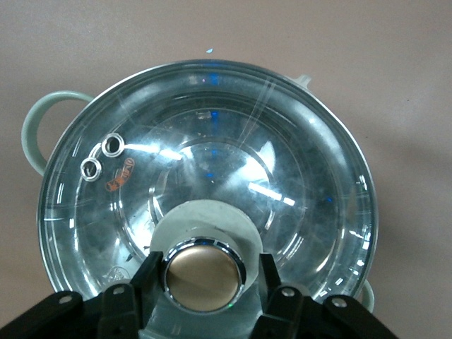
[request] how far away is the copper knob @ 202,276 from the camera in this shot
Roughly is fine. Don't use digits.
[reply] one hundred thirty-nine millimetres
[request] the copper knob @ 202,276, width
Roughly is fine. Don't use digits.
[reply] thirty-eight millimetres
